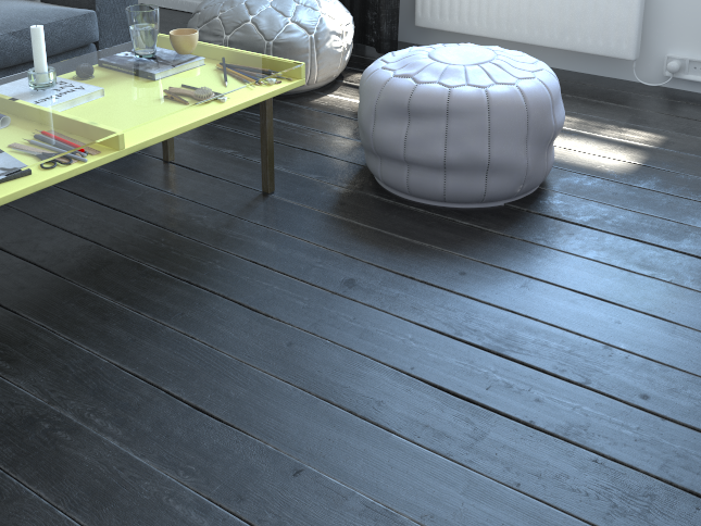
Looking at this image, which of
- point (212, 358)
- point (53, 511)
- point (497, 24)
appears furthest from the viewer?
point (497, 24)

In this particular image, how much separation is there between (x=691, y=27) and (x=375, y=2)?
1.30m

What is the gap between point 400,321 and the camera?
7.35 feet

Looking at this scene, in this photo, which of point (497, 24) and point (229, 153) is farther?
point (497, 24)

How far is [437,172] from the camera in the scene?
2713 millimetres

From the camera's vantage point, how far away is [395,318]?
225 cm

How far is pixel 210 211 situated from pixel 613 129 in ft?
4.85

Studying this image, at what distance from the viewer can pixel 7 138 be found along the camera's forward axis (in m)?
10.6

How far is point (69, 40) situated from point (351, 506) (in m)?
2.30

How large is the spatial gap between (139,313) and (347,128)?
1335 millimetres

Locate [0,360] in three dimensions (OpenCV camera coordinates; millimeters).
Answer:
(-752, 209, 2075)

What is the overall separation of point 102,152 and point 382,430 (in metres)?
0.89

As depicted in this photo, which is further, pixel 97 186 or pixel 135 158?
pixel 135 158

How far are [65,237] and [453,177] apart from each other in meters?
1.08

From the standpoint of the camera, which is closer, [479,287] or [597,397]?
[597,397]

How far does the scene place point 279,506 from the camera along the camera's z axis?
171 centimetres

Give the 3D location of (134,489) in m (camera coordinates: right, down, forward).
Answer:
(-0.38, 0.39, 1.74)

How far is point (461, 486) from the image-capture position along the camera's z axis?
177cm

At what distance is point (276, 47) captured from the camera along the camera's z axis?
351cm

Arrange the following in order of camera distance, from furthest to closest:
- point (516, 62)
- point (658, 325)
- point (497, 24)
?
point (497, 24) → point (516, 62) → point (658, 325)

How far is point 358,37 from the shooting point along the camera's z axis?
426 cm

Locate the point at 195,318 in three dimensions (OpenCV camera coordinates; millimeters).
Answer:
(-358, 127, 2236)

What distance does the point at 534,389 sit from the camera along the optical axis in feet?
6.64
